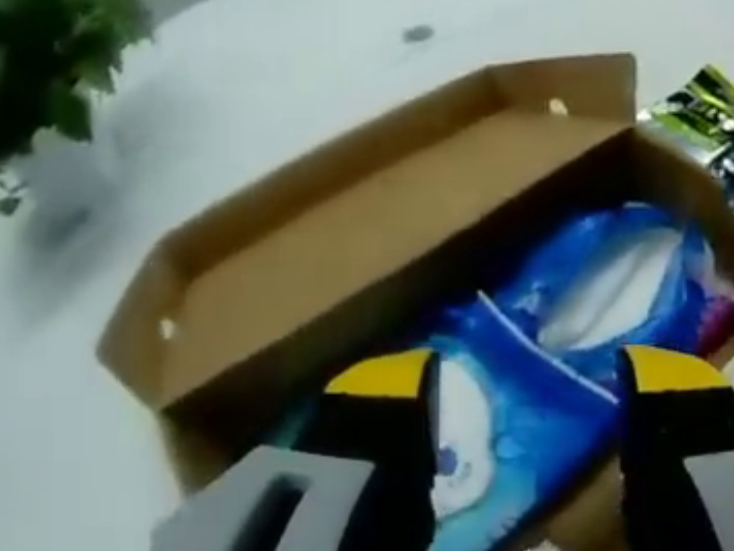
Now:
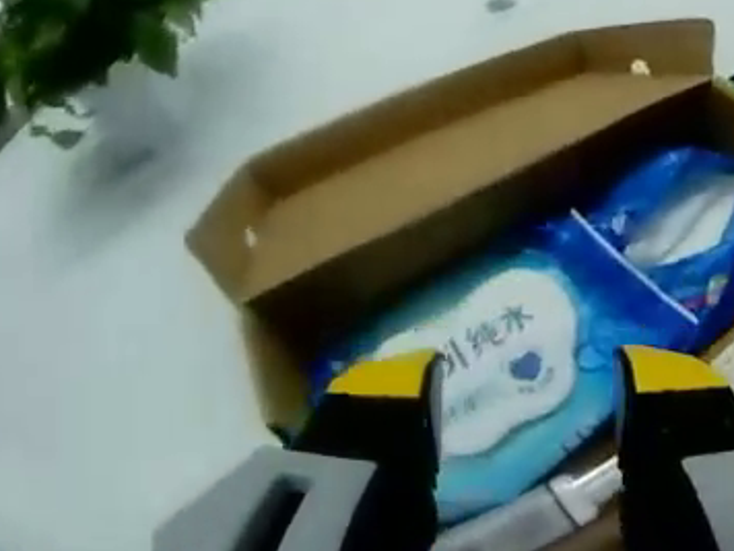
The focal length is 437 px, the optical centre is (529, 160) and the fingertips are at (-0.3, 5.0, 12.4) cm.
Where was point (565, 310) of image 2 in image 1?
[478, 401]
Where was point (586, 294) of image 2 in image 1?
[500, 381]
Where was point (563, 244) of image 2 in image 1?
[472, 330]
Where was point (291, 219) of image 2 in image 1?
[207, 303]
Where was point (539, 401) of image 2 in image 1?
[459, 495]
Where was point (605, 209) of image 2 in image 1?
[516, 287]
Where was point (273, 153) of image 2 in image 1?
[186, 229]
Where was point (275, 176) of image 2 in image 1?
[189, 255]
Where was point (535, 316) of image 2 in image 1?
[447, 410]
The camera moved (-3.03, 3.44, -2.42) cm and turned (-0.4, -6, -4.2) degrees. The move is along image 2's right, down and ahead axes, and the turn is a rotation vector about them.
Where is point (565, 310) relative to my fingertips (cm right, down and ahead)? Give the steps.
Match in image 1: (478, 401)
Lens distortion: too large to triangulate
Depth ≈ 20.3 cm
Right of the camera ≈ 1.8 cm
Down from the camera ≈ 7.3 cm
From the fingertips = (right, down, depth) − fingertips = (1.8, 7.3, 20.3) − (-0.3, 5.0, 12.4) = (2.1, 2.3, 7.9) cm
Between the fingers? no
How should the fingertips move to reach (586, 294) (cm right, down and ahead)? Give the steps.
Match in image 1: (500, 381)
Lens distortion: too large to triangulate
Depth ≈ 21.1 cm
Right of the camera ≈ 2.9 cm
Down from the camera ≈ 6.7 cm
From the fingertips = (right, down, depth) − fingertips = (2.9, 6.7, 21.1) − (-0.3, 5.0, 12.4) = (3.2, 1.7, 8.7) cm
Between the fingers? no
